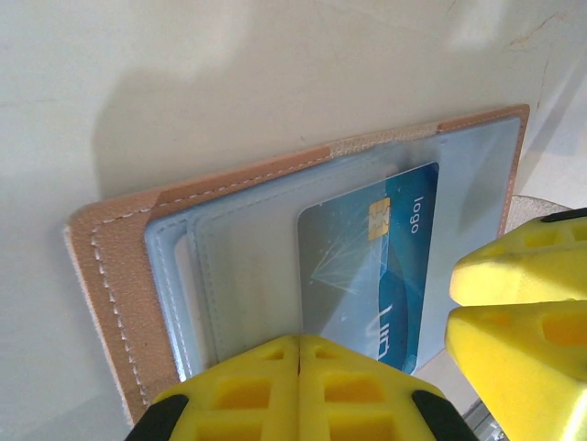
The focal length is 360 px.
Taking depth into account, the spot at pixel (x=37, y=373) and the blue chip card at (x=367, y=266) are 0.08 metres apart.
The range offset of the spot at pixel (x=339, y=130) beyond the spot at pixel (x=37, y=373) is 0.03 metres.
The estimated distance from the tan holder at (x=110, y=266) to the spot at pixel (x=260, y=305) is 0.03 metres.
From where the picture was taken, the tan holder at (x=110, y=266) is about 0.06 metres away.
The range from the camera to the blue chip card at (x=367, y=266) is 0.10 metres.
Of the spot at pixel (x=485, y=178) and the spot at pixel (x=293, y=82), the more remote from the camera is the spot at pixel (x=485, y=178).
